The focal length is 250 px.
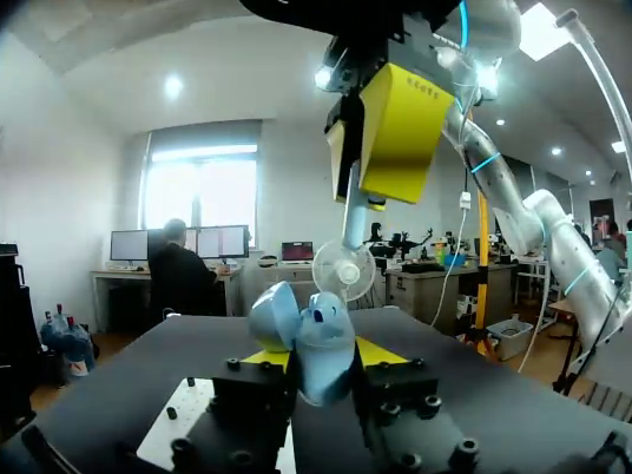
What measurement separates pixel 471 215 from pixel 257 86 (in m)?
3.084

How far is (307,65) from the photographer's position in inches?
74.31

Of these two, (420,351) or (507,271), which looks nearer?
(420,351)

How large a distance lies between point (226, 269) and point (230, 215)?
33.66 inches

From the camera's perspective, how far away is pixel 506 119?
2320 mm

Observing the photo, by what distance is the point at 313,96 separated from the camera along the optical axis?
2.386 meters

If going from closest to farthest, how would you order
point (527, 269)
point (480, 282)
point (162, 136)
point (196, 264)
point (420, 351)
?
point (420, 351), point (480, 282), point (196, 264), point (527, 269), point (162, 136)

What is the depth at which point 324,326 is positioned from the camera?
99 millimetres

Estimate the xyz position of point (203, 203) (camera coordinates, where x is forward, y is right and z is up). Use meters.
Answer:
(2.808, -1.379, 0.419)

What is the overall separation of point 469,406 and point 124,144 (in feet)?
13.038

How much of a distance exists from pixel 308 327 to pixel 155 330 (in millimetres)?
589

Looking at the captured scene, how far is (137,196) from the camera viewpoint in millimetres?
2614

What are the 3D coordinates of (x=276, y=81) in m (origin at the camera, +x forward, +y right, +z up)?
(2.112, -0.403, 1.550)

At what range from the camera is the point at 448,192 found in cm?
303.9

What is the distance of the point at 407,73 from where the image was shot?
0.181 feet

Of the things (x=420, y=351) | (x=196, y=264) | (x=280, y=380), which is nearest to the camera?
(x=280, y=380)

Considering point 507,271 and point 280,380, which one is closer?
point 280,380

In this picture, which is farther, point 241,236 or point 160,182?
point 160,182

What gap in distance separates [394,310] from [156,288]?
155.3cm

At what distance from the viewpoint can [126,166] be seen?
2586 mm

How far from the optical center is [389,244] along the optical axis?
1813 millimetres

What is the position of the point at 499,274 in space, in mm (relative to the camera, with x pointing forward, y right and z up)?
(1579, 1467, -285)

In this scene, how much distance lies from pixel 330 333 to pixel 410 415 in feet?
0.159
